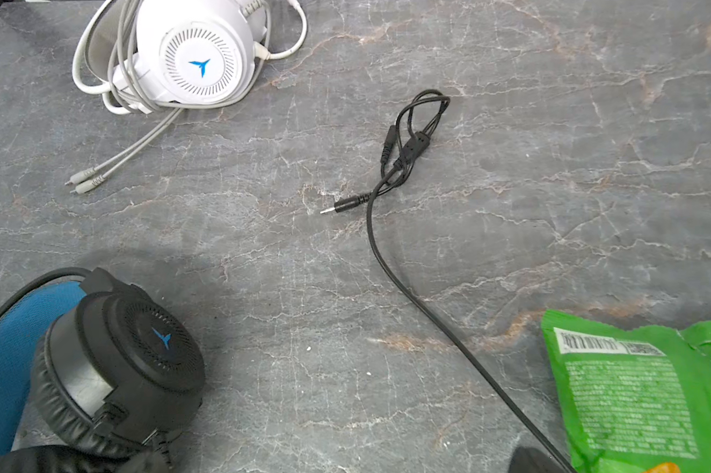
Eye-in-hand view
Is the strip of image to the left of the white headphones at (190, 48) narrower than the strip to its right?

yes

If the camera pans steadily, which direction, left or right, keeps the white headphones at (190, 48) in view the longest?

left

